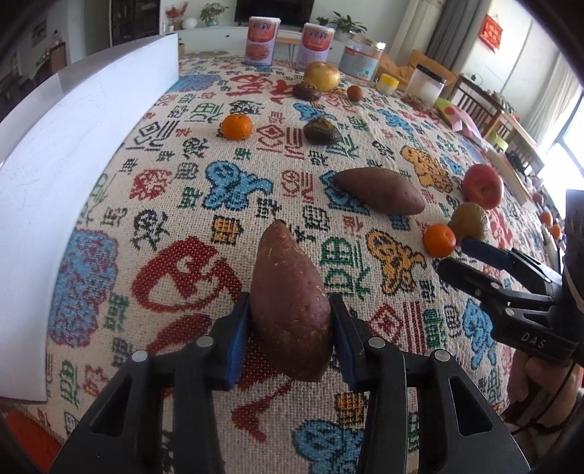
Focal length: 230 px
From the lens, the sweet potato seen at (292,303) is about 4 inches away.
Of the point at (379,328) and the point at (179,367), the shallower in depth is the point at (179,367).
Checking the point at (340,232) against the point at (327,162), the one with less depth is the point at (340,232).
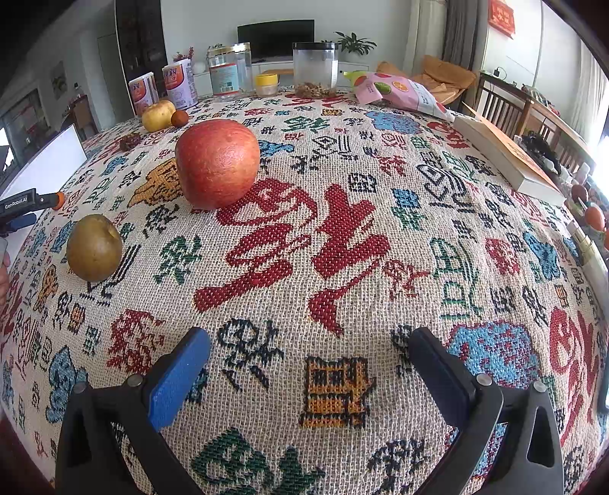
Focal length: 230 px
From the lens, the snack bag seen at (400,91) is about 12 inches away.
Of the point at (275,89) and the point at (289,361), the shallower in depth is the point at (289,361).
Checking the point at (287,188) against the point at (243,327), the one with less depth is the point at (243,327).
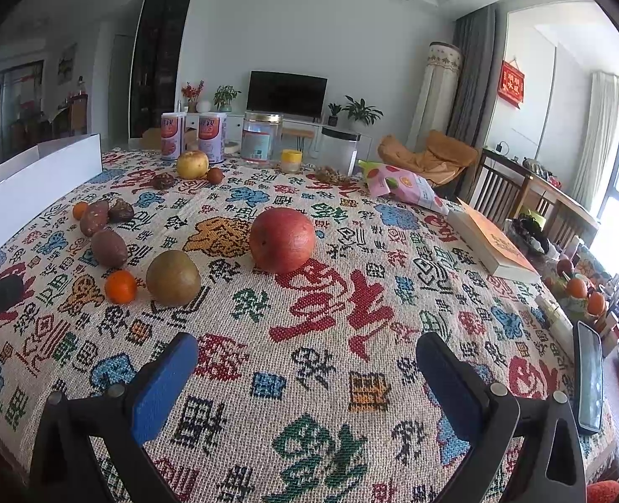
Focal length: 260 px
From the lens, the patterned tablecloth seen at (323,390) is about 7 inches away.
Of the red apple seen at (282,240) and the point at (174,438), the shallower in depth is the point at (174,438).
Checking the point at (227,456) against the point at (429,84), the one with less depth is the point at (227,456).
